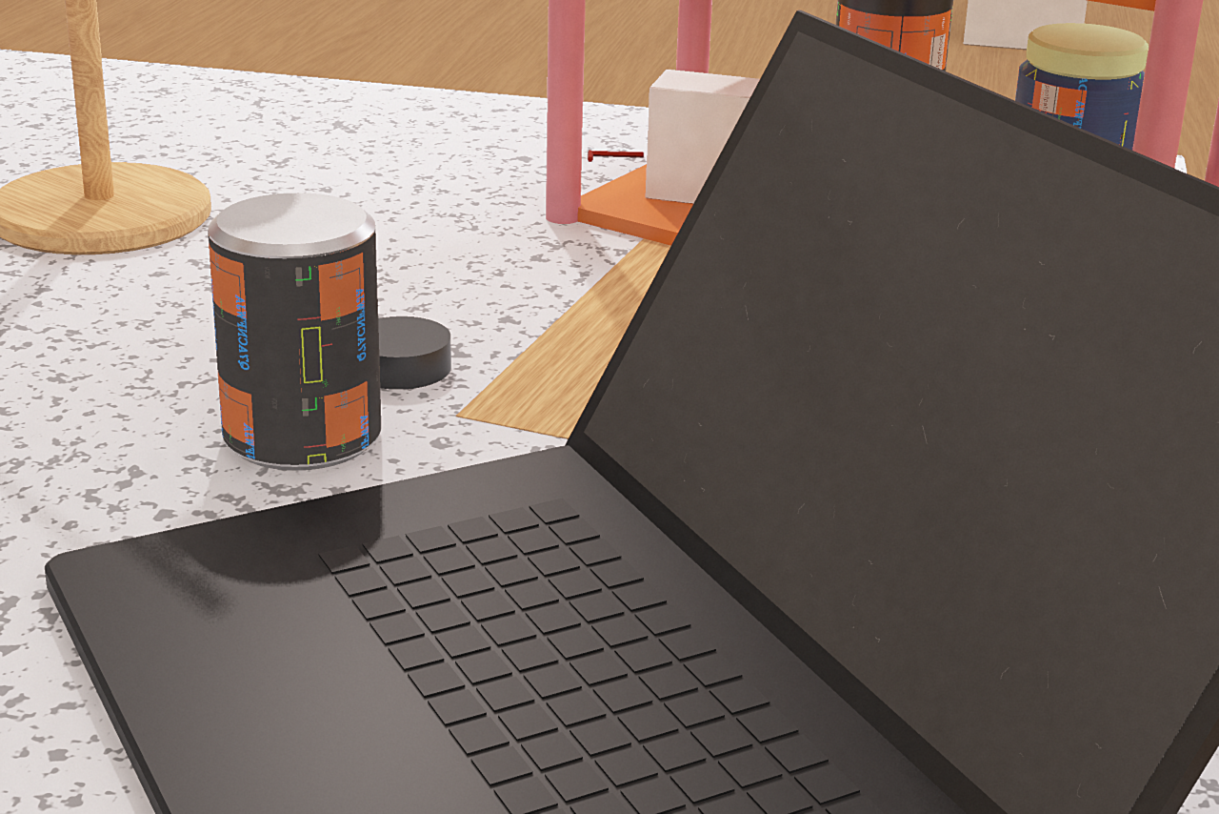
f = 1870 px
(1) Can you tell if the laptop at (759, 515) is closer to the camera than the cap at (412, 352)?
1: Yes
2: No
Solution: 1
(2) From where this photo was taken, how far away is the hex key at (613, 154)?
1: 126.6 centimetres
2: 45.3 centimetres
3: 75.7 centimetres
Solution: 1
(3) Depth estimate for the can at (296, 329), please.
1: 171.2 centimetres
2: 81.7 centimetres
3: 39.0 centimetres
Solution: 2
